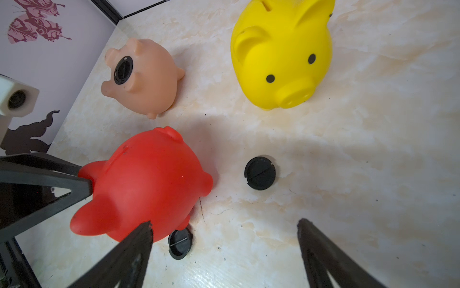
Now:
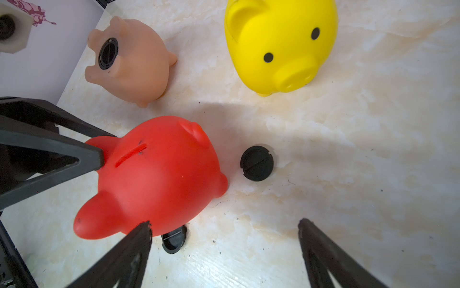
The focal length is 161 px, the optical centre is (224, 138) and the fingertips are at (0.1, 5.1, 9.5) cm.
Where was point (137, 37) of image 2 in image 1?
[150, 55]
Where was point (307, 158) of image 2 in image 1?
[307, 169]
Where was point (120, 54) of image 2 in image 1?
[134, 71]
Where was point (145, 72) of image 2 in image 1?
[156, 87]
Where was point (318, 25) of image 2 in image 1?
[314, 51]
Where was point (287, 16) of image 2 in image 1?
[286, 44]
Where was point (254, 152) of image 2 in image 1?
[257, 162]
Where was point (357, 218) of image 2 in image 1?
[354, 226]
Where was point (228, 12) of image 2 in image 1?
[235, 41]
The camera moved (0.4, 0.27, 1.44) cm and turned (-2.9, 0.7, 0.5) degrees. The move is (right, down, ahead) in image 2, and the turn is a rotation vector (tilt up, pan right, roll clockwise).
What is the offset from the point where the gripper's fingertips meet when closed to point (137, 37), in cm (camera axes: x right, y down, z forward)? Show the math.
In image 1: (150, 55)
Lens distortion: small
With the camera's turn undone = (150, 55) rotated by (2.9, -0.7, -0.5) degrees = (145, 45)
Disparity in x = 145 - 137 = 8 px, too small to triangulate
Depth ≈ 22.4 cm
Right of the camera ≈ -12.1 cm
Down from the camera ≈ -13.1 cm
From the fingertips = (right, down, depth) - fingertips = (-12.1, -13.1, 22.4) - (0.1, 5.1, 9.5) = (-12.2, -18.2, 12.9) cm
Between the fingers? no
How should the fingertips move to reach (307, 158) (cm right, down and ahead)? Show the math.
In image 1: (307, 169)
Lens distortion: small
With the camera's turn undone = (307, 169) rotated by (2.9, -0.7, -0.5) degrees = (304, 160)
Disparity in x = 304 - 307 = -3 px, too small to triangulate
Depth ≈ 16.9 cm
Right of the camera ≈ 8.8 cm
Down from the camera ≈ 1.9 cm
From the fingertips = (right, down, depth) - fingertips = (8.8, 1.9, 16.9) - (0.1, 5.1, 9.5) = (8.7, -3.2, 7.4) cm
Between the fingers? no
